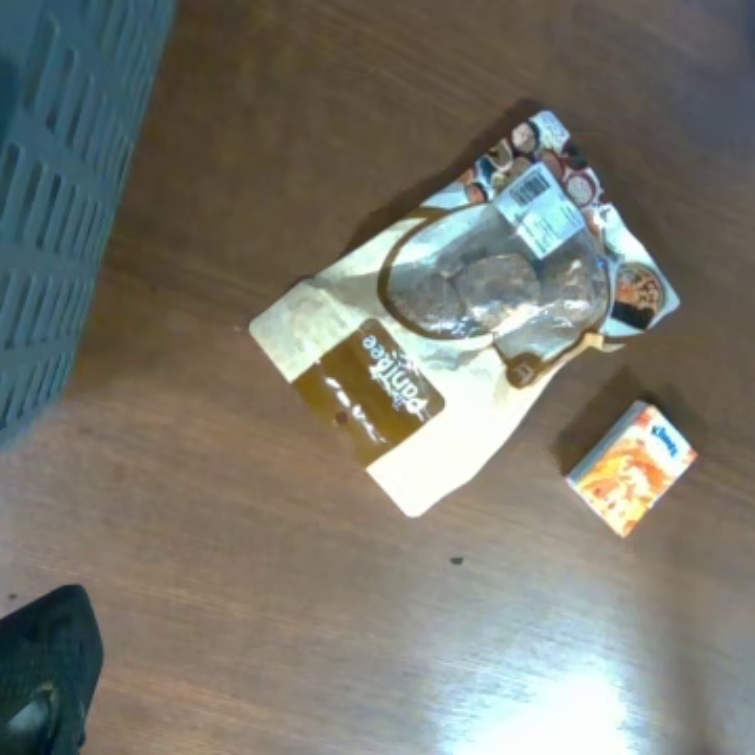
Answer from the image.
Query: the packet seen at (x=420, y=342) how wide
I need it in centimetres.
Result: 13.8
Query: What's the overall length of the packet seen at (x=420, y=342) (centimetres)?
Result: 22.5
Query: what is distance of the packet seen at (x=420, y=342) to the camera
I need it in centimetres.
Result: 40.8
